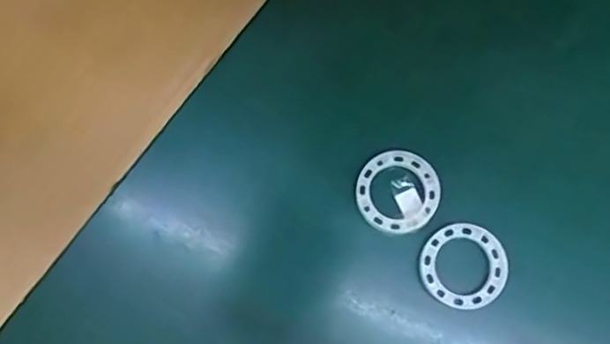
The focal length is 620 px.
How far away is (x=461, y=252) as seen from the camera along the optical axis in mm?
283

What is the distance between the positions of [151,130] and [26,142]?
0.057 metres

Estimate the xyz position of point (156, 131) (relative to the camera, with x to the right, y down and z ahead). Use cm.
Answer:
(-6.8, -1.8, 28.6)

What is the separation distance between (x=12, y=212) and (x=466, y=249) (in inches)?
8.02

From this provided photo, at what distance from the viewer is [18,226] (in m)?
0.274

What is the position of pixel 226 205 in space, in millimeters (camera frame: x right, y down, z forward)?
(-65, 27, 512)

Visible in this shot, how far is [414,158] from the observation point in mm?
279

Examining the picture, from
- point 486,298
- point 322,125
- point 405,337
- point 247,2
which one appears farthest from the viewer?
point 405,337

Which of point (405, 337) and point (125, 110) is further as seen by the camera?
point (405, 337)

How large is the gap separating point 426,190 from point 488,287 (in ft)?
0.163

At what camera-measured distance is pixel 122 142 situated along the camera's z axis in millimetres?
287

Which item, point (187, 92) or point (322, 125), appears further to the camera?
point (322, 125)

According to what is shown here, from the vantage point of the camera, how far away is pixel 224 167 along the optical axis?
0.488 meters

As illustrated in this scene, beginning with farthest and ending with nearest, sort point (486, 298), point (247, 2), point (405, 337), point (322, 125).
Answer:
1. point (405, 337)
2. point (322, 125)
3. point (247, 2)
4. point (486, 298)

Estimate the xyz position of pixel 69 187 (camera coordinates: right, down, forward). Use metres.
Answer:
(-0.107, 0.007, 0.283)

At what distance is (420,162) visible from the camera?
278 mm

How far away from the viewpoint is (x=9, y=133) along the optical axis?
0.279 metres

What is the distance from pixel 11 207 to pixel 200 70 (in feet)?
0.342

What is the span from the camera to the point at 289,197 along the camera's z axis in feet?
1.664

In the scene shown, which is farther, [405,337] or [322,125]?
[405,337]

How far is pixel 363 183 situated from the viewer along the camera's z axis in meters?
0.278

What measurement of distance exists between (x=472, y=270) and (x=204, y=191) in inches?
10.85

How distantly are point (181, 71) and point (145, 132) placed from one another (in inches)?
1.31
